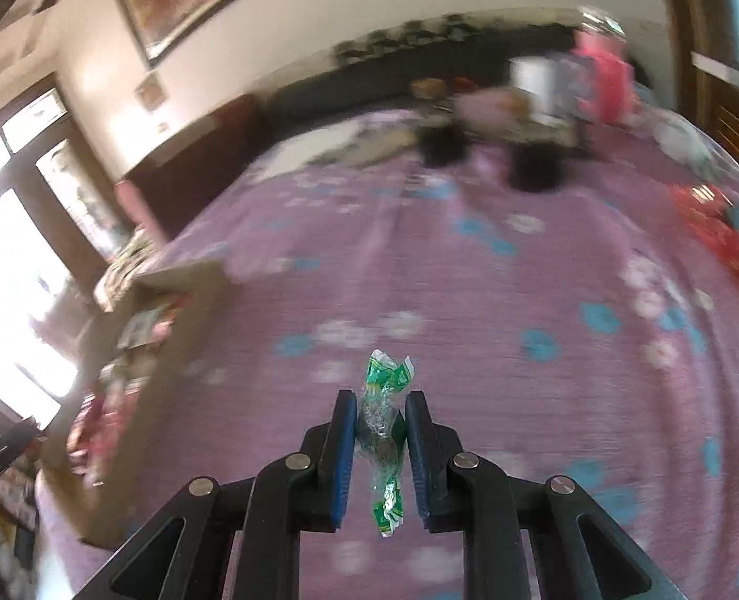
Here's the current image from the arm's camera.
[INFO] farther target (the surface at (136, 268), the surface at (393, 482)): the surface at (136, 268)
[INFO] point-to-point distance the surface at (345, 314)–the surface at (322, 403): 7 cm
[INFO] camera depth of the surface at (375, 559): 12 cm
